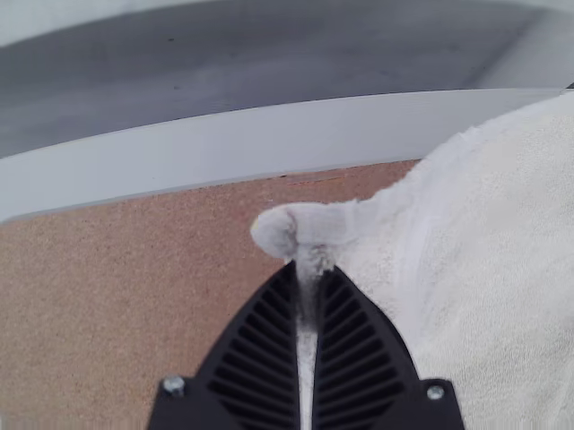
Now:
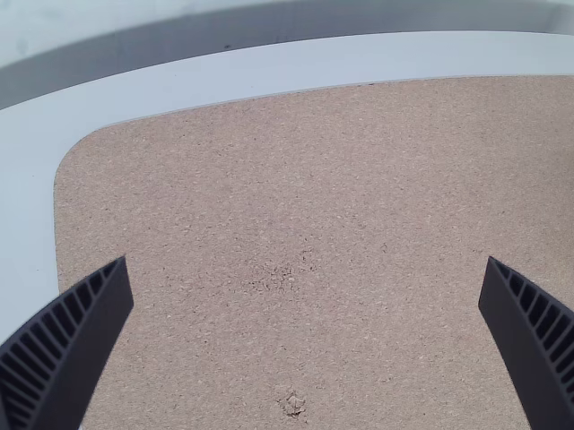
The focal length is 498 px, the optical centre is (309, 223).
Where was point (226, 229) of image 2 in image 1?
[124, 344]
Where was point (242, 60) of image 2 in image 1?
[146, 141]
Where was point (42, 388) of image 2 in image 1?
on the gripper
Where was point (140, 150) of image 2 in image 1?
[44, 252]
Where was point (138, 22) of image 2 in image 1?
[78, 22]
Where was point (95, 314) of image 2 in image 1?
on the gripper
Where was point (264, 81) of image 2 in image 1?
[166, 170]
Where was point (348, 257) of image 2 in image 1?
hidden
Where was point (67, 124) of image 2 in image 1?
out of view
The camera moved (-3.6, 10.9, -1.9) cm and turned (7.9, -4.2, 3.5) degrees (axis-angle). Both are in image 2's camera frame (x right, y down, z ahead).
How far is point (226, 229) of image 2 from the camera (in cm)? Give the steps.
In image 1: (124, 344)
Lens distortion: too large to triangulate
Estimated depth: about 27.6 cm
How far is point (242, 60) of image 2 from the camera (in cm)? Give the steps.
In image 1: (146, 141)
Lens distortion: too large to triangulate
Estimated depth: about 32.5 cm
